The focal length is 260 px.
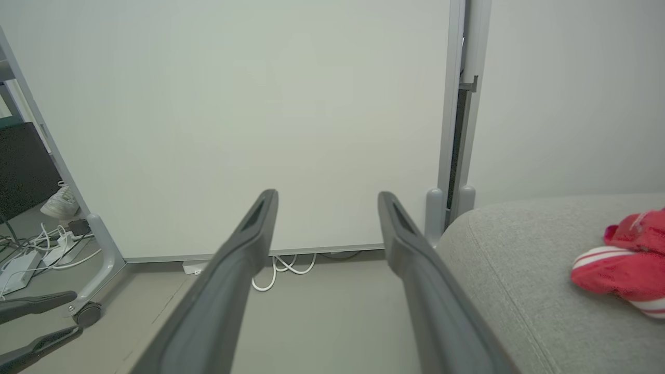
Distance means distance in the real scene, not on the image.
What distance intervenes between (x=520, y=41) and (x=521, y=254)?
453 mm

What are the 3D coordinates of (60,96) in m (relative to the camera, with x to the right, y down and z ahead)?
(-0.634, -0.213, 0.565)

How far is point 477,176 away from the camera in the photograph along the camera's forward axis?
62.6 centimetres

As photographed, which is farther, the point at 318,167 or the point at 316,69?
the point at 318,167

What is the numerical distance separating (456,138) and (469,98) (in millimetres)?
91

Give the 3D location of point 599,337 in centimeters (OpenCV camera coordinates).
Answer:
(20.6, 11.5, 17.8)

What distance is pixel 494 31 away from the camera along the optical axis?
482mm

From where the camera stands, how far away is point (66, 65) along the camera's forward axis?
0.534m

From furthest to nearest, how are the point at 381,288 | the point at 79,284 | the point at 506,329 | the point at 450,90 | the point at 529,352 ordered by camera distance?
1. the point at 79,284
2. the point at 381,288
3. the point at 450,90
4. the point at 506,329
5. the point at 529,352

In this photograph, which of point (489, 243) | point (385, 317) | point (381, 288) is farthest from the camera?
point (381, 288)

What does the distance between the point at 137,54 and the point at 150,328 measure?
65.4 cm

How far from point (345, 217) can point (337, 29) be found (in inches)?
17.32

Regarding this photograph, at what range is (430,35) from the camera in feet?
1.615

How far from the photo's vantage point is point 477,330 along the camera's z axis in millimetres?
57

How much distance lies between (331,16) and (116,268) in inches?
36.07

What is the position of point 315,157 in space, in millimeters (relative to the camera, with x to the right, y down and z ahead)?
(-36, -69, 613)

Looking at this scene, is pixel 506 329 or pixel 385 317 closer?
pixel 506 329

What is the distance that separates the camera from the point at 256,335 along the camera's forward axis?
0.595m

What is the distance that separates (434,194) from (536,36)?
0.384m

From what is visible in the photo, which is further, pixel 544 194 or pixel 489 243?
pixel 544 194

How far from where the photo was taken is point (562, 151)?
57.7 centimetres

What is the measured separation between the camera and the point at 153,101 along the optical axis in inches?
22.23

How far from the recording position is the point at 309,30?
1.626 ft
